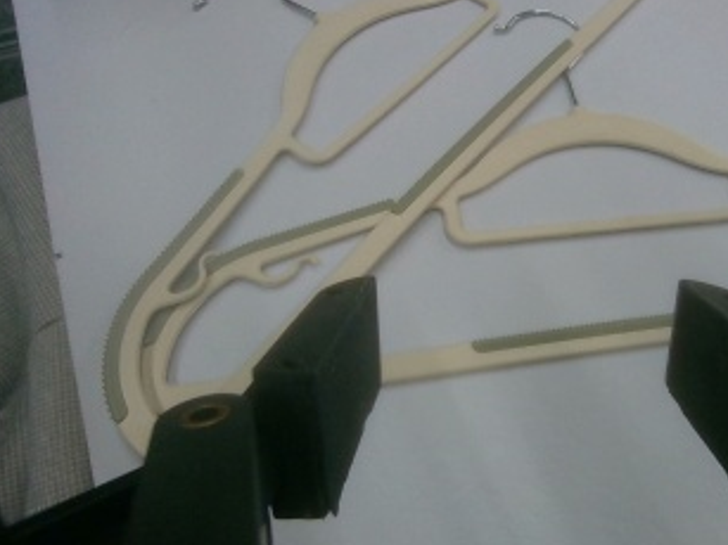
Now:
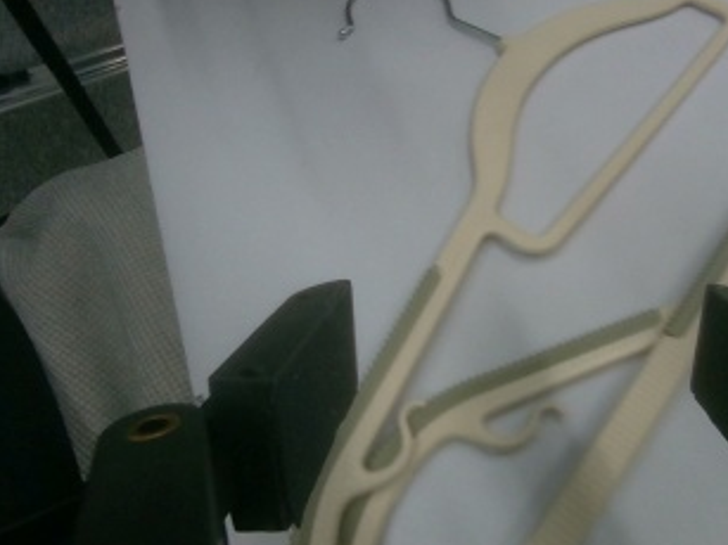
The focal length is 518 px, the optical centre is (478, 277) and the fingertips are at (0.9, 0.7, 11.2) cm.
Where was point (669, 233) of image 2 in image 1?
[411, 151]
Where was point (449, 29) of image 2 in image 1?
[280, 5]
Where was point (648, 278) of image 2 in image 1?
[390, 179]
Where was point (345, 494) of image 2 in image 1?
[152, 306]
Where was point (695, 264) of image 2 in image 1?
[424, 171]
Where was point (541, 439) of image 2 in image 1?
[299, 279]
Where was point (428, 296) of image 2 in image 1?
[231, 188]
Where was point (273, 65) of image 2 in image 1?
[141, 27]
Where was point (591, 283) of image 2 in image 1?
[351, 182]
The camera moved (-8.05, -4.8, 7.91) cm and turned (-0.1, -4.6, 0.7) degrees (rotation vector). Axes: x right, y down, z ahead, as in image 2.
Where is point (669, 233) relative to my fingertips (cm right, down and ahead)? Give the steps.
Match in image 1: (411, 151)
Lens distortion: small
Without the rotation = (411, 151) rotated by (0.1, 4.6, -0.7) degrees = (451, 152)
Disparity in x = 451 - 669 = -218 px
Pixels from centre = 451 - 478 = -27 px
Depth = (focal length * move right - pixels from centre * move ahead) / disparity = (518 * (-8.05) - (-27) * 7.91) / (-218) = (-4169.9 - (-213.57)) / (-218) = -3956.33 / (-218) = 18.1 cm
Right of the camera = (x - centre x) * depth / focal length = (669 - 478) * 18.1 / 518 = 6.7 cm
Down from the camera = (y - centre y) * depth / focal length = (233 - 277) * 18.1 / 518 = -1.5 cm
From the fingertips = (right, down, depth) - fingertips = (6.7, -1.5, 18.1) - (0.9, 0.7, 11.2) = (5.8, -2.2, 6.9) cm
Between the fingers? no
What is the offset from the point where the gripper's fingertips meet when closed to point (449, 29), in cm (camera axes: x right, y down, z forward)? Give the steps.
Match in image 1: (280, 5)
Lens distortion: small
Without the rotation = (280, 5) rotated by (0.1, 4.6, -0.7) degrees = (323, 13)
Disparity in x = 323 - 449 = -126 px
Pixels from centre = 323 - 478 = -155 px
Depth = (focal length * move right - pixels from centre * move ahead) / disparity = (518 * (-8.05) - (-155) * 7.91) / (-126) = (-4169.9 - (-1226.05)) / (-126) = -2943.85 / (-126) = 23.4 cm
Right of the camera = (x - centre x) * depth / focal length = (449 - 478) * 23.4 / 518 = -1.3 cm
Down from the camera = (y - centre y) * depth / focal length = (29 - 277) * 23.4 / 518 = -11.2 cm
From the fingertips = (right, down, depth) - fingertips = (-1.3, -11.2, 23.4) - (0.9, 0.7, 11.2) = (-2.2, -11.9, 12.2) cm
Between the fingers? no
